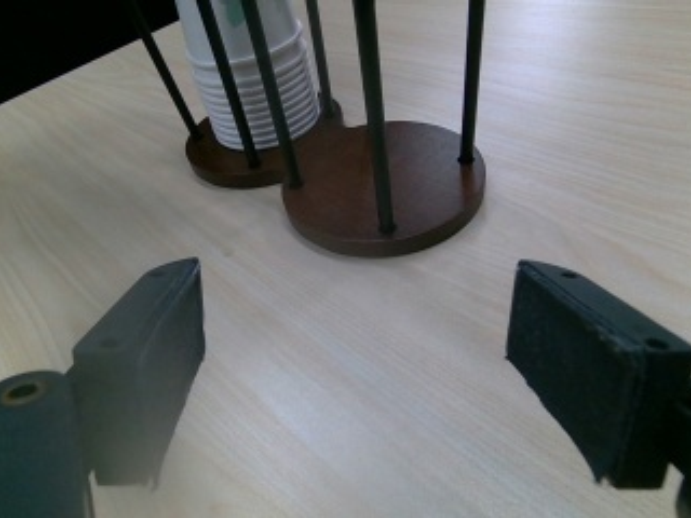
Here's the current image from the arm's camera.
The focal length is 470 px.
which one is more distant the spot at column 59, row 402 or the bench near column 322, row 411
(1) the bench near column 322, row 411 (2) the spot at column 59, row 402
1
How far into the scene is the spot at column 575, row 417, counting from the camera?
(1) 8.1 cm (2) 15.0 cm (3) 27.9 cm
1
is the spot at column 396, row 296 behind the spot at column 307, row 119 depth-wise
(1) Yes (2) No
2
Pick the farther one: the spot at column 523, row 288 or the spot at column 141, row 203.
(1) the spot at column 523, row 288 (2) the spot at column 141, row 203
2
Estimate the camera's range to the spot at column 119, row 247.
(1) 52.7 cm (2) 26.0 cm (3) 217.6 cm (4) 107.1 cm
2
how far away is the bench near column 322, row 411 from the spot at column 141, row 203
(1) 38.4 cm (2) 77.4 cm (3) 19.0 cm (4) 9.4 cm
3
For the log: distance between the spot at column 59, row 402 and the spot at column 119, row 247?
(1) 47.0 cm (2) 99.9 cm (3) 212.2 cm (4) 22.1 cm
4
